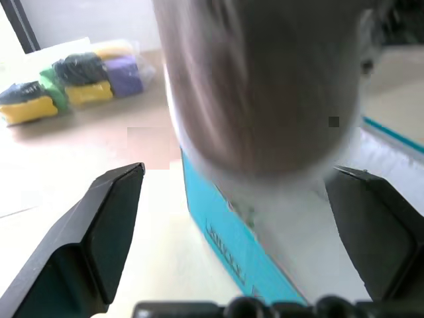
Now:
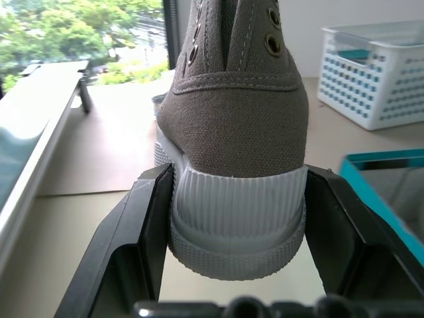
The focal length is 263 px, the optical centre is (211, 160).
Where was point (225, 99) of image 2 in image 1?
moved
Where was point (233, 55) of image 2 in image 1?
out of view
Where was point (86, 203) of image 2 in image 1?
out of view
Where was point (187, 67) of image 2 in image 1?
out of view
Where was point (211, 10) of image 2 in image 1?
out of view
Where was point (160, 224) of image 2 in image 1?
on the gripper
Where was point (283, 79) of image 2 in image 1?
moved
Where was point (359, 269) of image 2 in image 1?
on the gripper
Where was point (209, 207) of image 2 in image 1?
out of view
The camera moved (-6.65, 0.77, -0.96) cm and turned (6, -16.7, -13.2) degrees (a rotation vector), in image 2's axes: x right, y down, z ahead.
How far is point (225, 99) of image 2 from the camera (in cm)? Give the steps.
Same point in image 1: it moved, so can't triangulate
Depth by eye ≈ 7.2 cm
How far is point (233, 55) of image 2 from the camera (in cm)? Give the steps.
Same point in image 1: out of view, so can't triangulate
Depth by eye ≈ 7.2 cm
